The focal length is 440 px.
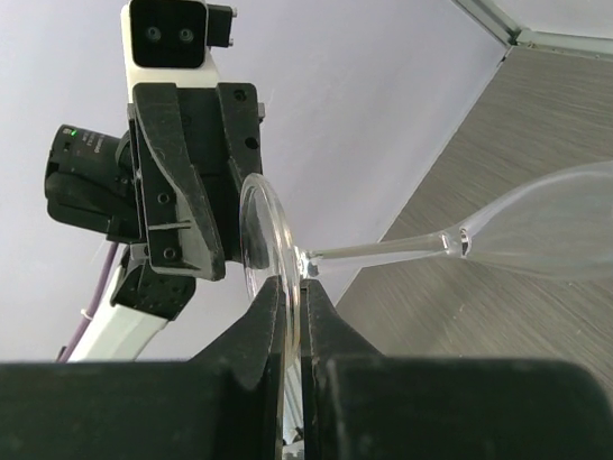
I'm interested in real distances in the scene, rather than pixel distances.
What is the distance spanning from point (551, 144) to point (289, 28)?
1.366 ft

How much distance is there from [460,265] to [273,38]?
0.447 meters

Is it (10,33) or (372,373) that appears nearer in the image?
(372,373)

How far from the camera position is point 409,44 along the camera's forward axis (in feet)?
2.424

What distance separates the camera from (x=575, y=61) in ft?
2.027

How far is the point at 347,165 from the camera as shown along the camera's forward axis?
2.664ft

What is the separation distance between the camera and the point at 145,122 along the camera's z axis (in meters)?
0.223

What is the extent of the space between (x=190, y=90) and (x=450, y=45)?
64.1 centimetres

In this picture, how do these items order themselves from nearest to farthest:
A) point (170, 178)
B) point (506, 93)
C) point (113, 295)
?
point (170, 178), point (113, 295), point (506, 93)

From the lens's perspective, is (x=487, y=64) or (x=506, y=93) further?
(x=487, y=64)

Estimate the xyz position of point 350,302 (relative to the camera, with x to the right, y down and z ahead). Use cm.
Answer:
(8.5, 13.9, 84.9)

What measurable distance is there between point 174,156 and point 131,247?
0.154 meters

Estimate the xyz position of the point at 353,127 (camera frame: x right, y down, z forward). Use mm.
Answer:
(82, -181, 780)

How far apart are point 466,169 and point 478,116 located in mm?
102

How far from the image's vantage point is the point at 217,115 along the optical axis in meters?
0.254

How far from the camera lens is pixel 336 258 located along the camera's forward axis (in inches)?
6.33

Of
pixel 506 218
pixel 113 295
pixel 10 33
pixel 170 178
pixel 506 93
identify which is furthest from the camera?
pixel 506 93

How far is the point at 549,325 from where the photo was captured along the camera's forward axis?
1.670 feet

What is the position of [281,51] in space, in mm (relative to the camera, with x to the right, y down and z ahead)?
(-40, -281, 692)

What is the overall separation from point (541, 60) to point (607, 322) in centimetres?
41.5

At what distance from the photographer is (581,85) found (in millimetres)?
594

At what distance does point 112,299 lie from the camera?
14.35 inches

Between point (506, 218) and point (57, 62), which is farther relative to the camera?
point (57, 62)
